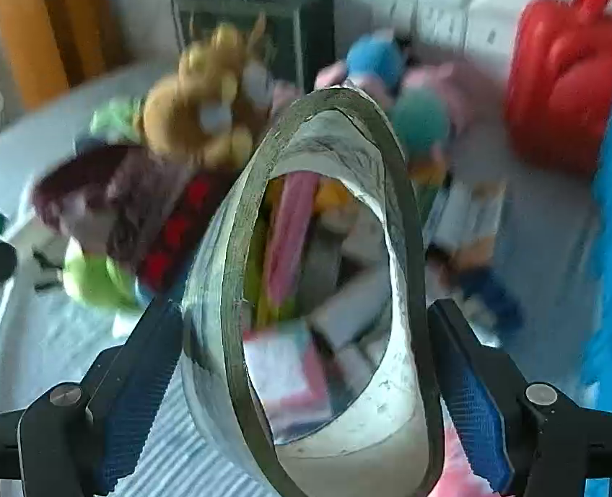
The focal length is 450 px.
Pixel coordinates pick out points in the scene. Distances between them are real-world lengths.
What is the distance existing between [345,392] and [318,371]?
34 mm

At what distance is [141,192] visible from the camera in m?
0.345

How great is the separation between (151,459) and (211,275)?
0.327m

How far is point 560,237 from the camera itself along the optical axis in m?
0.490

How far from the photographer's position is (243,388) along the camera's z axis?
95 mm

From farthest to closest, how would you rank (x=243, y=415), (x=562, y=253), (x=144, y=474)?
(x=562, y=253) > (x=144, y=474) > (x=243, y=415)

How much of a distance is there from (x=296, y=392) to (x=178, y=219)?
16.7cm

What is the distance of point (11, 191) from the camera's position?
528 millimetres

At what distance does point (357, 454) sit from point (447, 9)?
64.0 centimetres

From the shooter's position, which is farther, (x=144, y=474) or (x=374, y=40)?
(x=374, y=40)

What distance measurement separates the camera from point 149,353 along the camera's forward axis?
9.4 centimetres

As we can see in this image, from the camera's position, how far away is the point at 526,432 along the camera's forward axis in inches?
2.81

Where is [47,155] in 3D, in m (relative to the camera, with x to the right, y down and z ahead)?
(-0.394, -0.128, 0.585)

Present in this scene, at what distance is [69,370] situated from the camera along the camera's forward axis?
1.280 feet

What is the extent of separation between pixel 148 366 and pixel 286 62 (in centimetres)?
61.6

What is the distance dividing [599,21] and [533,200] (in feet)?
0.843

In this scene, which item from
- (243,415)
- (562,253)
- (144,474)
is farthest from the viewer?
(562,253)

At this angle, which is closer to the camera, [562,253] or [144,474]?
[144,474]

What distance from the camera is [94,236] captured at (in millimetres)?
316

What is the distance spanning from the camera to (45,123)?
0.651 metres

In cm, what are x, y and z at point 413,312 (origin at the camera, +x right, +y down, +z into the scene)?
(3.0, 1.9, 12.2)

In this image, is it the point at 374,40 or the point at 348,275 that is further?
the point at 374,40

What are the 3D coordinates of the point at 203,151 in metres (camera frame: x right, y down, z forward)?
(-0.090, -0.084, 0.379)
